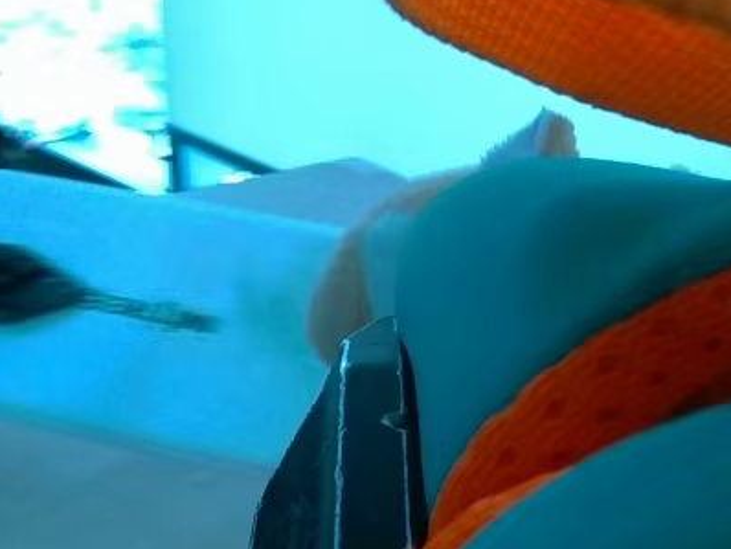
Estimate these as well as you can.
Is the teal fabric seen at (x=673, y=533) more distant from the camera than 9.4 centimetres?
A: No
B: Yes
A
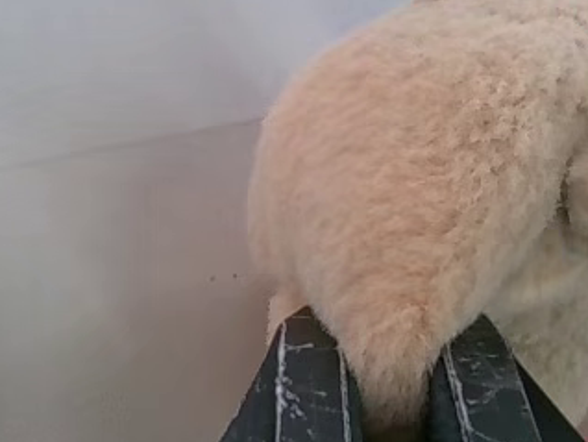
Is the plush toy seen at (x=509, y=184) more distant from the camera than 4.6 centimetres?
A: Yes
B: No
A
